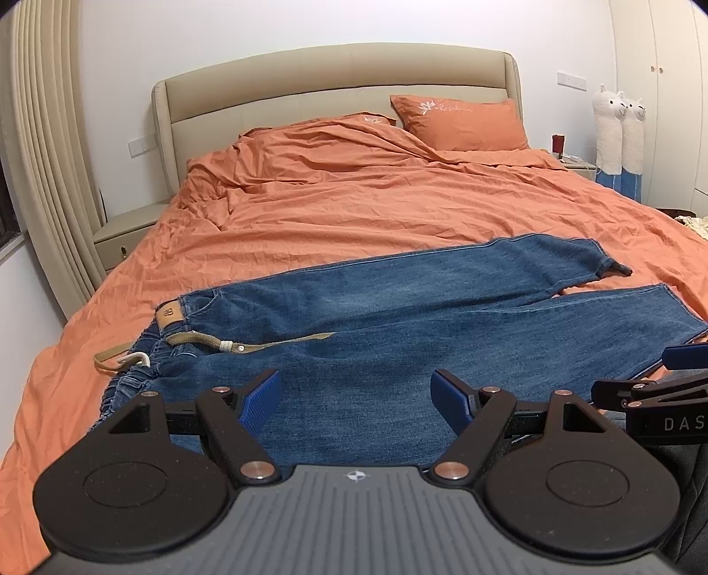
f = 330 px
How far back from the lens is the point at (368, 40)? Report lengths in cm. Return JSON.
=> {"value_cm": 126.9}
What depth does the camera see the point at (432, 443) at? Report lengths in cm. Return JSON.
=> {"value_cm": 28.6}
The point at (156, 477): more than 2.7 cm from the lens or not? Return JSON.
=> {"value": true}
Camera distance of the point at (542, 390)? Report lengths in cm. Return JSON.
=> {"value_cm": 30.7}
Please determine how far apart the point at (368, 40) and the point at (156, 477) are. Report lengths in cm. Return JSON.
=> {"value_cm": 178.6}
